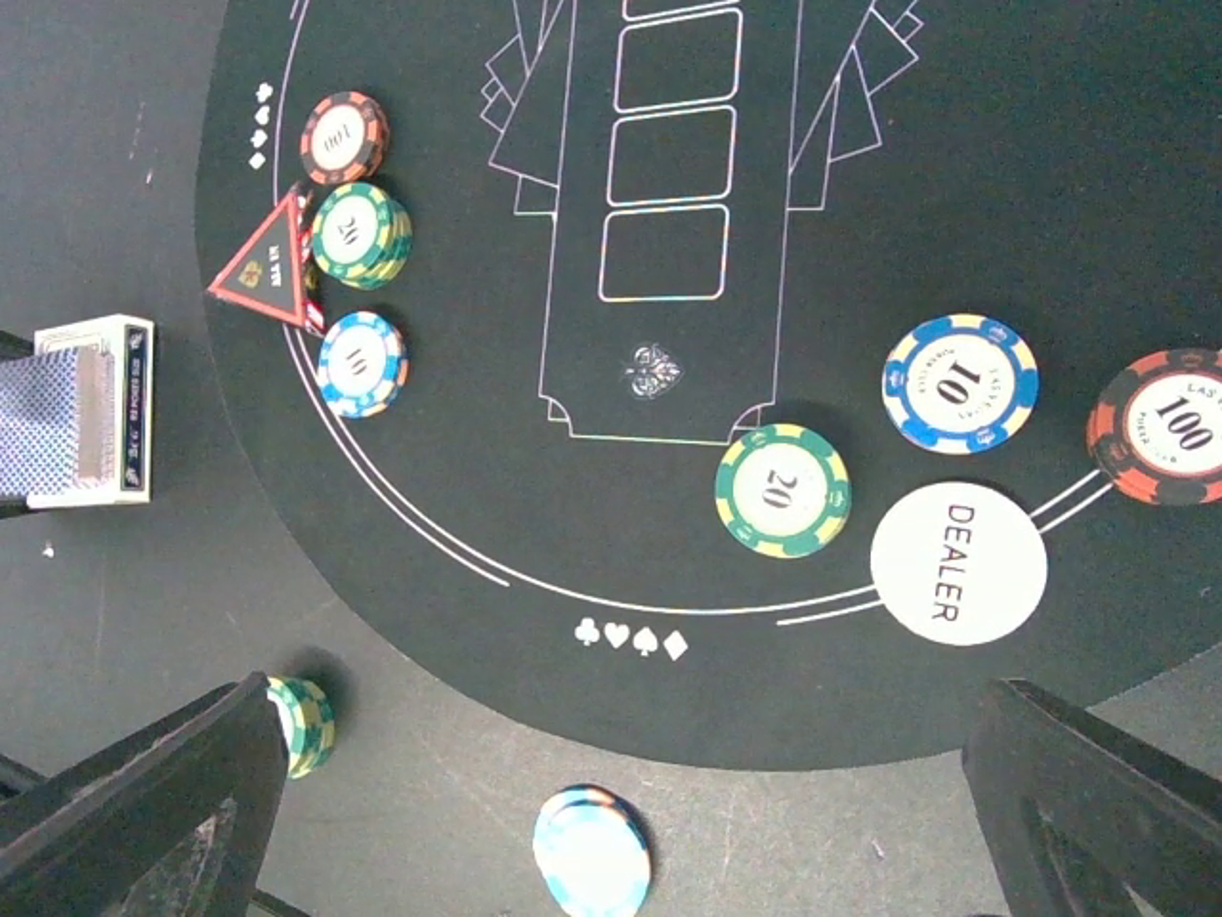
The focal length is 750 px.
(1) To move the blue chip at pixel column 961, row 381 away from the middle of the image, do I slide it right or left?
A) right
B) left
Solution: A
(2) To spot the blue chip at pixel column 961, row 381 near the beginning of an edge-to-edge sweep of the photo, should the sweep begin at the right or left edge?
A) right
B) left
Solution: A
